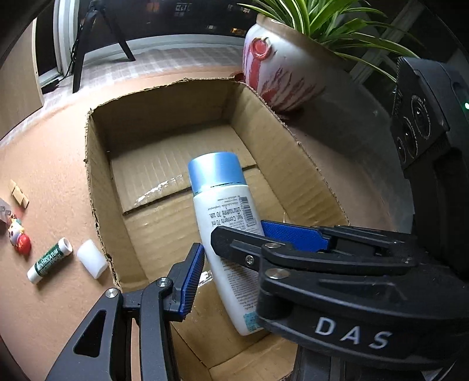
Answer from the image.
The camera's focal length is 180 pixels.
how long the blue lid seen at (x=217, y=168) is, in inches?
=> 1.6 inches
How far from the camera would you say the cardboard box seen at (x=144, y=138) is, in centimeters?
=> 17.7 centimeters
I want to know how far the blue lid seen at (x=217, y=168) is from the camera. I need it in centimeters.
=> 13.0 centimeters
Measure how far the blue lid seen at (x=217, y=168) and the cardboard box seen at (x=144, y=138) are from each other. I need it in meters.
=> 0.111 meters
